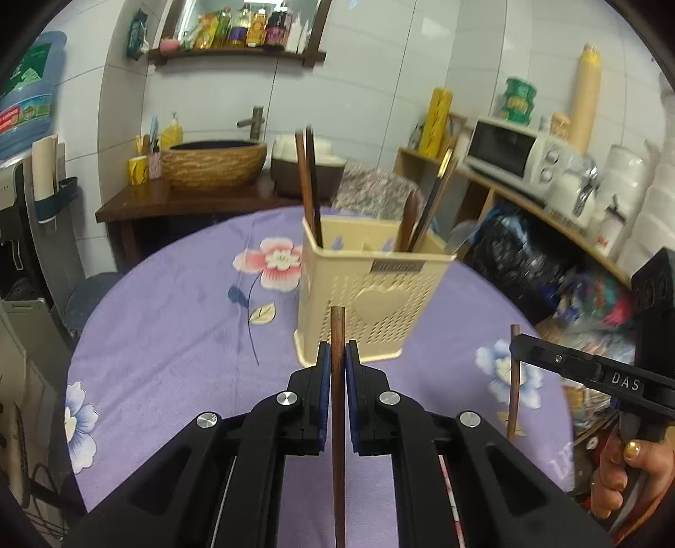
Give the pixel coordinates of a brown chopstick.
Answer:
(337, 426)

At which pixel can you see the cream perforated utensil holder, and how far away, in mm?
[371,290], 227 mm

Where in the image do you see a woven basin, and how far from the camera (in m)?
(215,162), 0.620 m

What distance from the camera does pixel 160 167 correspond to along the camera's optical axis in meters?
0.757

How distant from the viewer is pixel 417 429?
0.062m

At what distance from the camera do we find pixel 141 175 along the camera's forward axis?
0.719 meters

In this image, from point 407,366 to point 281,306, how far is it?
0.187 metres

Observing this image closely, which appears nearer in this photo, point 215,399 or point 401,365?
point 215,399

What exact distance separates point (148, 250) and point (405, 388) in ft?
3.100

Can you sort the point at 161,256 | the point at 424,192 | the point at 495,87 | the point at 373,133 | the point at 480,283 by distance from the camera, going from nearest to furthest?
the point at 161,256, the point at 480,283, the point at 495,87, the point at 373,133, the point at 424,192

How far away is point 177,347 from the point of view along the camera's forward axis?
257 millimetres

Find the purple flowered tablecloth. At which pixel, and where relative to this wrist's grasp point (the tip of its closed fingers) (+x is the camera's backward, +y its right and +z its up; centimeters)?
[177,337], offset (-13.8, -19.7, -3.1)

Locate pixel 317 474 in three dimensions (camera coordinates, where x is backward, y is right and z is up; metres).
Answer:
(-0.184, -0.018, -0.170)

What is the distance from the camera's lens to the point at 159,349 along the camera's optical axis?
24.6cm

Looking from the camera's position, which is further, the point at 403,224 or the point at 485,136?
the point at 485,136

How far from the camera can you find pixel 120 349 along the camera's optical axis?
225 mm

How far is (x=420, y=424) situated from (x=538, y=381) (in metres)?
0.406

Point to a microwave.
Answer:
(506, 153)

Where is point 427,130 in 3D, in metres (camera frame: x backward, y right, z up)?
(-1.002, 0.412, 0.713)

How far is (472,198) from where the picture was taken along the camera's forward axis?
1.001 m

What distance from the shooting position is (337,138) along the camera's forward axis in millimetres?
1085

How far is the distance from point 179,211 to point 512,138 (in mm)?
1153
